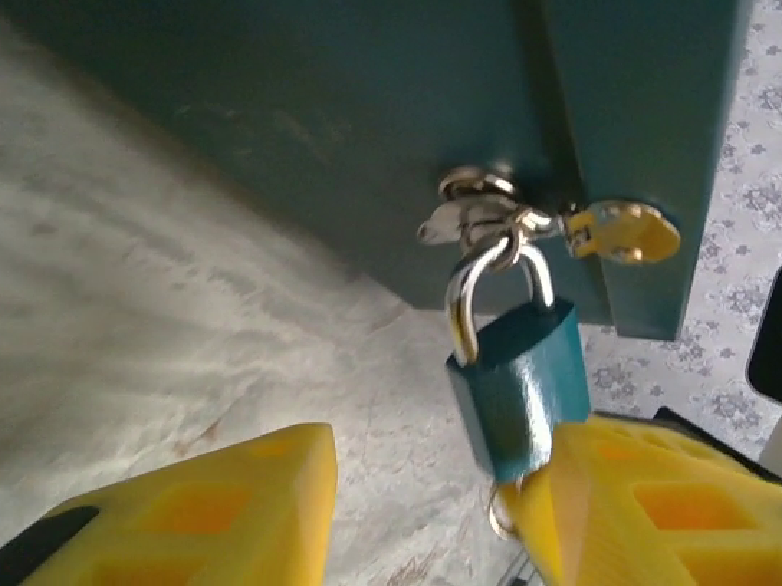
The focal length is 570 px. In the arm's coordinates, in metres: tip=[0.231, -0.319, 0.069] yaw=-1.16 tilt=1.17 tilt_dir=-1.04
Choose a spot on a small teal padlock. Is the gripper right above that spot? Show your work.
Small teal padlock: at (518, 377)
Going straight down, the gripper lands at: (192, 381)
Error right in the picture ≈ 0.007 m
Error up in the picture ≈ 0.013 m
Picture right, in the arm's axes = (cos(yaw), sin(yaw)) = (cos(-1.16), sin(-1.16)) = (0.399, -0.917)
Picture up, in the arm's axes = (-sin(yaw), cos(yaw)) = (0.917, 0.399)
Move = error right × picture right + error up × picture up = 0.007 × (0.399, -0.917) + 0.013 × (0.917, 0.399) = (0.015, -0.001) m
Target = tip + move = (0.231, -0.319) + (0.015, -0.001) = (0.246, -0.320) m
Distance to move = √(0.015² + (-0.001)²) = 0.015 m
Lined up (within 0.02 m)? 0.015 < 0.02, so yes
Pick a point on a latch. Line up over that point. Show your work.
Latch: at (630, 233)
Going straight down, the gripper lands at: (192, 381)
Error right in the picture ≈ 0.014 m
Error up in the picture ≈ 0.037 m
Picture right, in the arm's axes = (cos(yaw), sin(yaw)) = (cos(-1.16), sin(-1.16)) = (0.399, -0.917)
Picture up, in the arm's axes = (-sin(yaw), cos(yaw)) = (0.917, 0.399)
Move = error right × picture right + error up × picture up = 0.014 × (0.399, -0.917) + 0.037 × (0.917, 0.399) = (0.040, 0.002) m
Target = tip + move = (0.231, -0.319) + (0.040, 0.002) = (0.271, -0.317) m
Distance to move = √(0.040² + 0.002²) = 0.040 m
Lined up before moving (within 0.02 m)? 0.040 ≥ 0.02, so no
